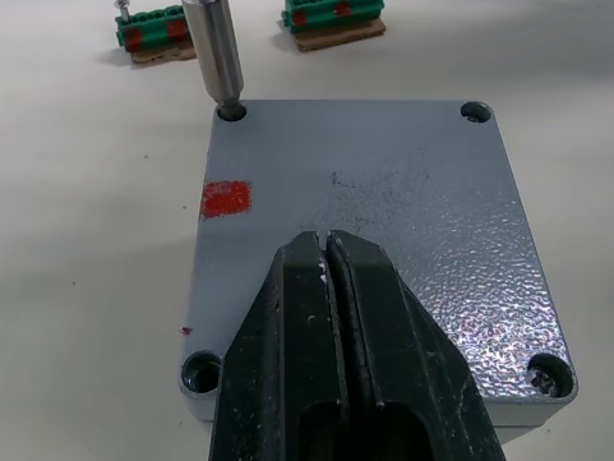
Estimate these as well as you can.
Operator: How far does the camera sit from the lid at <377, 235>? Reply in plain English.
Robot: That's 4.2 inches.
Operator: Report the depth value at the surface at <107, 61>. Reply in plain English.
Robot: Maybe 7.8 inches.
Operator: How far away does the surface at <280, 92> sit from the point where this was shot? Reply in plain English.
Robot: That's 7.6 inches.
Operator: In three-dimensional space, how far apart are the surface at <404, 304> and the lid at <377, 235>? Reply in plain English.
Robot: Straight line: 1.3 inches.
Operator: Say the depth of the surface at <404, 304>. Reply in plain English.
Robot: It's 3.0 inches away.
Operator: Tell me if the surface at <387, 179> is nearer to the camera than 8 inches. Yes or no?
Robot: yes
Operator: Looking at this photo, what's the depth of the surface at <474, 178>? Reply in plain English.
Robot: Depth: 4.5 inches.
Operator: Camera-to-surface at <221, 193> range? Reply in plain English.
Robot: Looks like 4.3 inches.
